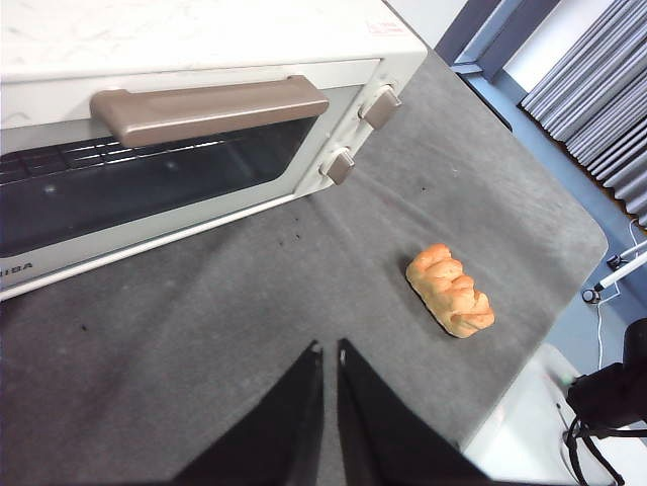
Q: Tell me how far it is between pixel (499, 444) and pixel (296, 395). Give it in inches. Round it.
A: 17 inches.
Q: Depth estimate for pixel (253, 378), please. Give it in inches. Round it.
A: 14 inches.
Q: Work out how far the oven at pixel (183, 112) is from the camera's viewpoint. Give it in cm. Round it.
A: 21 centimeters.
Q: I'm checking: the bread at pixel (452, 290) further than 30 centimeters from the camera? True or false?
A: True.
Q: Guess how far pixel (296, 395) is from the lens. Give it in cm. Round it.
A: 9 centimeters.
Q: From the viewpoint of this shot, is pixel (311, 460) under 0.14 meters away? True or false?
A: True.
